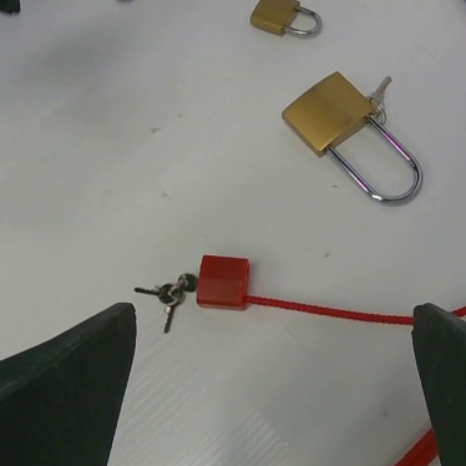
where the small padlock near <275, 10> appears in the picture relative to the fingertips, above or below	above
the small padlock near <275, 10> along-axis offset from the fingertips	13.8 in
